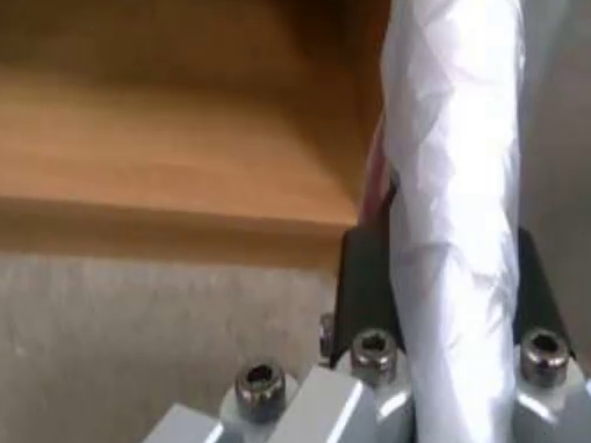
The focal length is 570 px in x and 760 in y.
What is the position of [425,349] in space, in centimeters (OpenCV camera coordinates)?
(2.4, 1.7, 10.1)

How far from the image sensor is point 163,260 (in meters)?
0.466

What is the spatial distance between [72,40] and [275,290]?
0.701ft

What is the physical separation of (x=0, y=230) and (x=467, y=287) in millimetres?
407

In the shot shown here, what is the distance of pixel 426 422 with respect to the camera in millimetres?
98

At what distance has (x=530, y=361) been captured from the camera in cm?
9.8

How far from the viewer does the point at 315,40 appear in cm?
51.3

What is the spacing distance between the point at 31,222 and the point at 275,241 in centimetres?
17.3

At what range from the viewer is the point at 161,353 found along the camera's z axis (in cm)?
43.5

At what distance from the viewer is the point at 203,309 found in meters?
0.457

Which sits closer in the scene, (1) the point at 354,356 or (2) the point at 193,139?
(1) the point at 354,356

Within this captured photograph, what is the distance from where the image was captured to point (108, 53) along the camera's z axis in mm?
459

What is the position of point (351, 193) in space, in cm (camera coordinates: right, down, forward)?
(4.5, -1.7, 44.1)

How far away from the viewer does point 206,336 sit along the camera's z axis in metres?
0.446

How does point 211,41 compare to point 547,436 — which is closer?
point 547,436

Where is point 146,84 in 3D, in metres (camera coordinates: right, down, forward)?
(-0.112, -0.079, 0.452)

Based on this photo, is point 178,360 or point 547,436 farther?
point 178,360

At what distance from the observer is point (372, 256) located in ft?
0.413

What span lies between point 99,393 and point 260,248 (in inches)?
5.45

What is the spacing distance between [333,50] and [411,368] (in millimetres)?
432

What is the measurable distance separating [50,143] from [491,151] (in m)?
0.370
